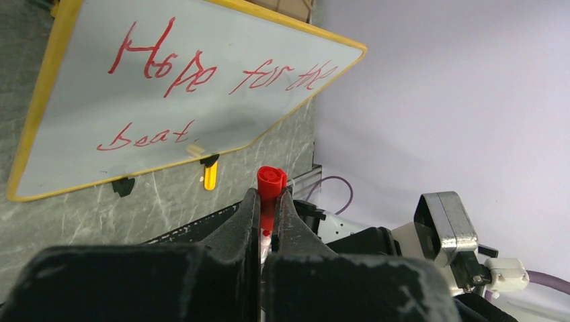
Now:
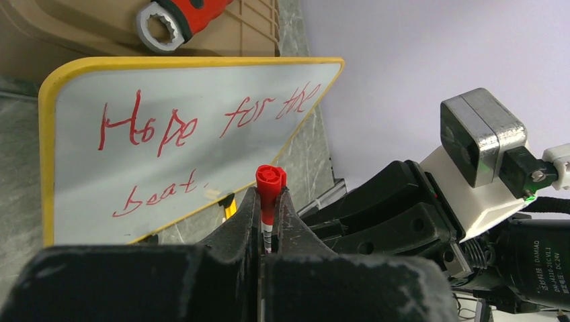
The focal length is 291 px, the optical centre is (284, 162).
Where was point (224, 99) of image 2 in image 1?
[249, 55]
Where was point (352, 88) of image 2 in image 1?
[353, 79]
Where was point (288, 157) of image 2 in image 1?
[275, 132]
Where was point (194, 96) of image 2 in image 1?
[223, 43]
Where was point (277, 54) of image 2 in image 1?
[307, 21]
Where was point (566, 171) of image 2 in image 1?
moved
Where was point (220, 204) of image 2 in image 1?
[201, 162]
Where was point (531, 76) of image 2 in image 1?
[520, 112]
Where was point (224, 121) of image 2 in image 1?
[240, 78]
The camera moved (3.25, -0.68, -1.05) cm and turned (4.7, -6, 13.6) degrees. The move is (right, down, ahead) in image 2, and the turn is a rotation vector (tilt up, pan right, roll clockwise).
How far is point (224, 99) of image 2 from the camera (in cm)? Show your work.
Same point in image 1: (249, 55)
Lens distortion: small
Corrected for the turn = (249, 55) rotated by (-4.7, 6, -13.6) degrees = (259, 89)
Disparity in x = 259 - 224 = 35 px
Pixels from centre = 259 - 284 = -25 px
Depth = (focal length × move right - pixels from centre × move ahead) / disparity = (291 × 3.25 - (-25) × (-1.05)) / 35 = (945.75 - 26.25) / 35 = 919.5 / 35 = 26.3 cm
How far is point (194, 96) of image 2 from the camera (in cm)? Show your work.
Same point in image 1: (223, 43)
Lens distortion: small
Corrected for the turn = (223, 43) rotated by (-4.7, 6, -13.6) degrees = (233, 85)
Disparity in x = 233 - 194 = 39 px
Pixels from centre = 233 - 284 = -51 px
Depth = (focal length × move right - pixels from centre × move ahead) / disparity = (291 × 3.25 - (-51) × (-1.05)) / 39 = (945.75 - 53.55) / 39 = 892.2 / 39 = 22.9 cm
